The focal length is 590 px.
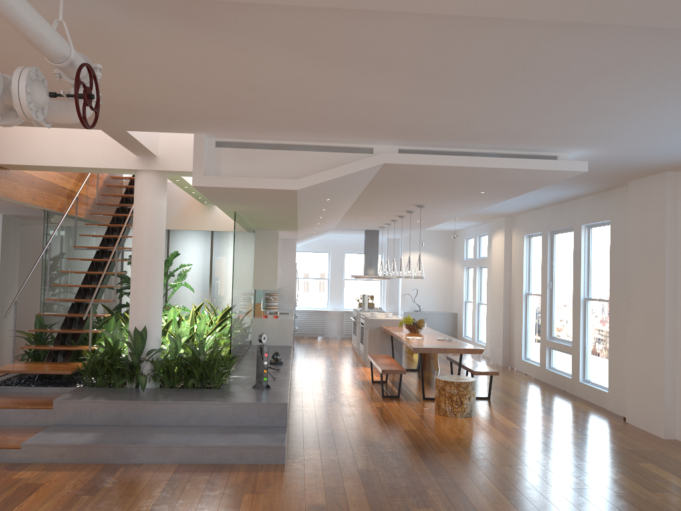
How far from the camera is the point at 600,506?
4108mm

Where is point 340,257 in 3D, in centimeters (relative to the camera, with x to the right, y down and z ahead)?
(1, 6, 1496)

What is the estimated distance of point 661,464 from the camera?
5.11 meters

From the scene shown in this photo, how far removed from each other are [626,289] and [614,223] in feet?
2.77

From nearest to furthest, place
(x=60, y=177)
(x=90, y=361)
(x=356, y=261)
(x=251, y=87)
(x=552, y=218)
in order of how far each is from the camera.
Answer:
(x=251, y=87) → (x=90, y=361) → (x=60, y=177) → (x=552, y=218) → (x=356, y=261)

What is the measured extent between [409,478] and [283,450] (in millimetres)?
1037

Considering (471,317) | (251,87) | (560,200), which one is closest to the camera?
(251,87)

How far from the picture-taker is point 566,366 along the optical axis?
8542 mm

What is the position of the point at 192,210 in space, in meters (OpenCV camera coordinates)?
(-2.57, -0.78, 10.26)

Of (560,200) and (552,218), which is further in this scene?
(552,218)

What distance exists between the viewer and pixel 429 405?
7.19 metres

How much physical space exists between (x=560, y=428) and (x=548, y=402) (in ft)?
4.51

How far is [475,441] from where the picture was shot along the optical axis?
5.65 metres

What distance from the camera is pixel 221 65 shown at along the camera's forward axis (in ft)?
10.8

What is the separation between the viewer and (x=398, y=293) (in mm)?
14827

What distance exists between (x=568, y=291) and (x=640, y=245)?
221cm

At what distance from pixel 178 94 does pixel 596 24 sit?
2521 millimetres

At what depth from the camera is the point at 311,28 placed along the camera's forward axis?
2769mm

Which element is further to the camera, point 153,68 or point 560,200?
point 560,200

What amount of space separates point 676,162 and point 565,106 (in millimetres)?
2369

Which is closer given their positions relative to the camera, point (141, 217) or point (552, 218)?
point (141, 217)

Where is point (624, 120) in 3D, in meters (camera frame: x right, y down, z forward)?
(2.02, -0.96, 4.19)

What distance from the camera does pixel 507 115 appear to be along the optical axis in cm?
413
